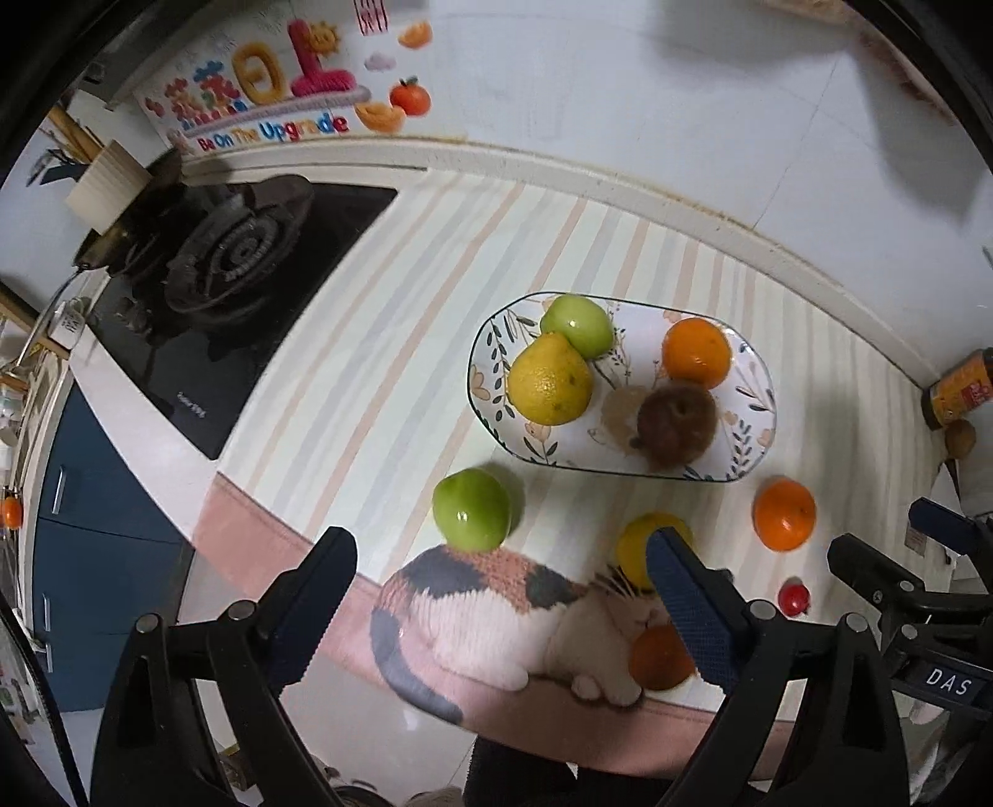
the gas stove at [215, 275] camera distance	0.370 meters.
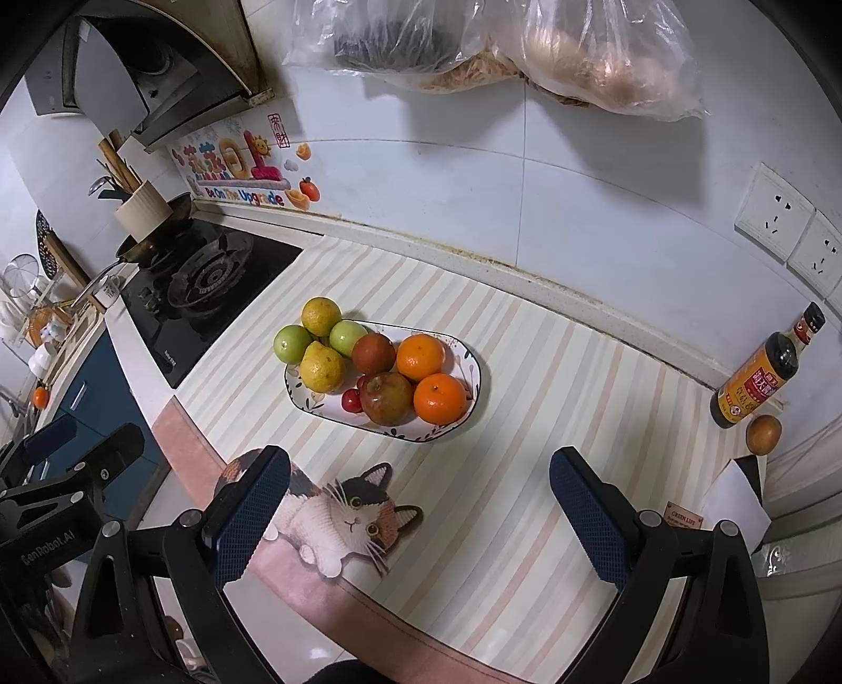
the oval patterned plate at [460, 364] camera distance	0.424 meters.
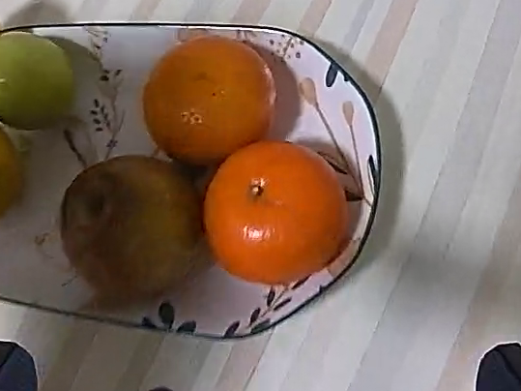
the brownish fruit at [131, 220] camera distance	0.237 meters.
